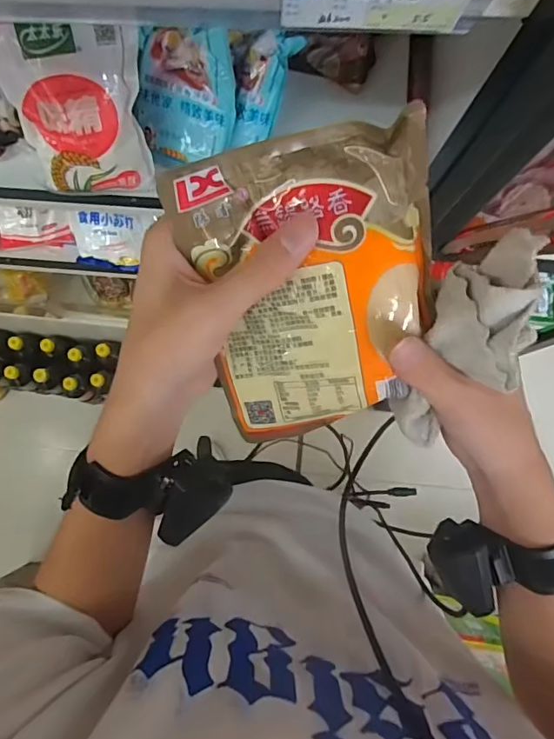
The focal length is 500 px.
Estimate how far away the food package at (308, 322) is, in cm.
26.4
